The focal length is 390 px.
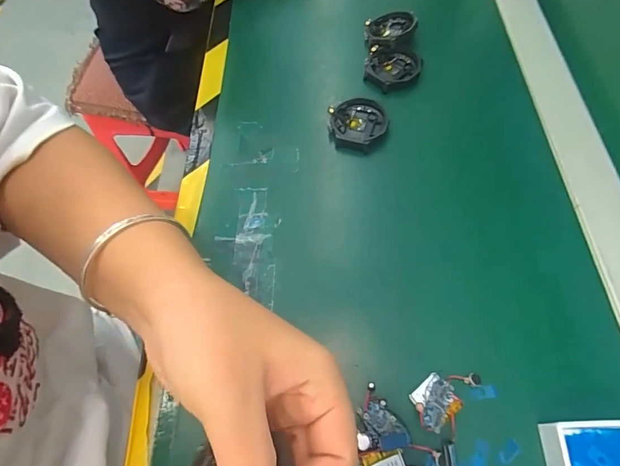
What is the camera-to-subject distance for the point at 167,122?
69.3 centimetres

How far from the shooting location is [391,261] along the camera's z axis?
0.621 m

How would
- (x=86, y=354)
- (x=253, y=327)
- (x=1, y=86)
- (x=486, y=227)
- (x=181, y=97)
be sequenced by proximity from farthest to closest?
1. (x=181, y=97)
2. (x=486, y=227)
3. (x=86, y=354)
4. (x=1, y=86)
5. (x=253, y=327)

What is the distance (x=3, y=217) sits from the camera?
9.84 inches

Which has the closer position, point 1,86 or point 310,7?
point 1,86

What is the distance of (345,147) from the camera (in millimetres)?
321

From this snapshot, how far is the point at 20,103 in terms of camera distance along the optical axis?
9.90 inches

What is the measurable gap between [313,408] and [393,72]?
0.981 feet

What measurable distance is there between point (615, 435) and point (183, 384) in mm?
231

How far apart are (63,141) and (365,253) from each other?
18.03 inches

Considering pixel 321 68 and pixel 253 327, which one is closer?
pixel 253 327

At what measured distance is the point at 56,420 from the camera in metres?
0.274

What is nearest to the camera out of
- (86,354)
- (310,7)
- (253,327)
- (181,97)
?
(253,327)

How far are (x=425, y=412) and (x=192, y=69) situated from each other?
22.27 inches

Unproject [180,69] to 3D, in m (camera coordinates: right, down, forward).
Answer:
(-0.197, -0.251, 0.600)

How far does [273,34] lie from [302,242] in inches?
12.25

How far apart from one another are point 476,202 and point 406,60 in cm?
26.6

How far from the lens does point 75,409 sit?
28.3cm

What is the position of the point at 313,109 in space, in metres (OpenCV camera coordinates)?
(0.007, -0.192, 0.598)

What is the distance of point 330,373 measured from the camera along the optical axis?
0.586 ft

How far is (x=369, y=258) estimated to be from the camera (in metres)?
0.630

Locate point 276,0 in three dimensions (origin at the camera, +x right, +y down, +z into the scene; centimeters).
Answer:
(-3.9, -27.4, 45.1)

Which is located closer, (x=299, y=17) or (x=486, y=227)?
(x=299, y=17)
